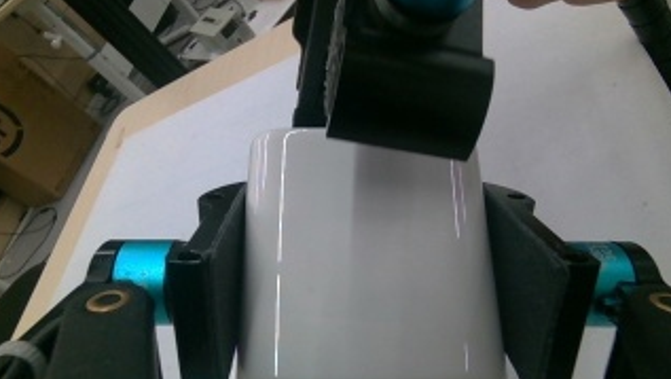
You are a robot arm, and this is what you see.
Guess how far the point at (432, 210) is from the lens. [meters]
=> 0.081
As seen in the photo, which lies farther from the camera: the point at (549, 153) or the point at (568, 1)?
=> point at (549, 153)
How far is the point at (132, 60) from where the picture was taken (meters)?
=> 1.348
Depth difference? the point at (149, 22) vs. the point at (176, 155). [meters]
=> 1.811
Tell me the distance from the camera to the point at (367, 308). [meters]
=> 0.074
